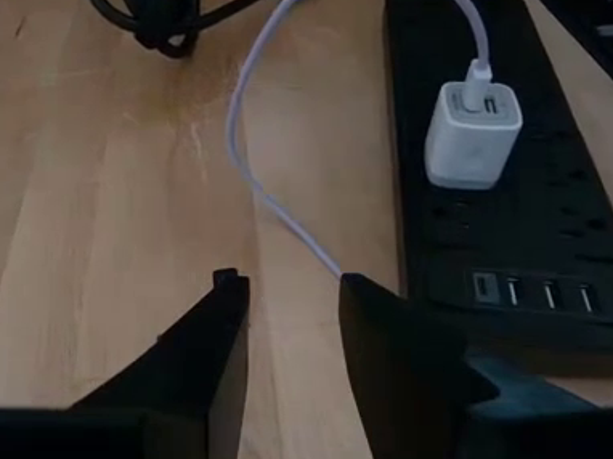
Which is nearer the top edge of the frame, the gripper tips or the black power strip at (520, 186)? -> The black power strip at (520, 186)
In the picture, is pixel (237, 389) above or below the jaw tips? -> Below
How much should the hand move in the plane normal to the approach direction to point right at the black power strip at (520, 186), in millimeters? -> Right 127 millimeters, then down 24 millimeters
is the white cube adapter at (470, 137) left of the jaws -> No
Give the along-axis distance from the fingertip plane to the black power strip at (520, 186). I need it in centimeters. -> About 14.8 centimeters
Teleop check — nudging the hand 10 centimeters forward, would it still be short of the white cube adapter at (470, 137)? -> Yes
